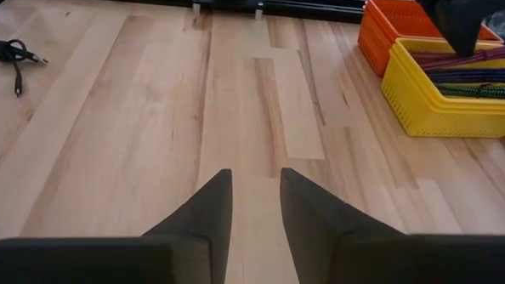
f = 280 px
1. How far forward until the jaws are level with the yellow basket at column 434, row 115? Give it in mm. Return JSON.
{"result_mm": 182}
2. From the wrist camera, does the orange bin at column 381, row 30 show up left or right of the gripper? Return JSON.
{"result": "right"}
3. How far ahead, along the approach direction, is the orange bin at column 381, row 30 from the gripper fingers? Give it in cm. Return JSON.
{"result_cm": 30.9}
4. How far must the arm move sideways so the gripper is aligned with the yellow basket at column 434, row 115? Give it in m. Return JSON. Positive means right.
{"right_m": 0.203}
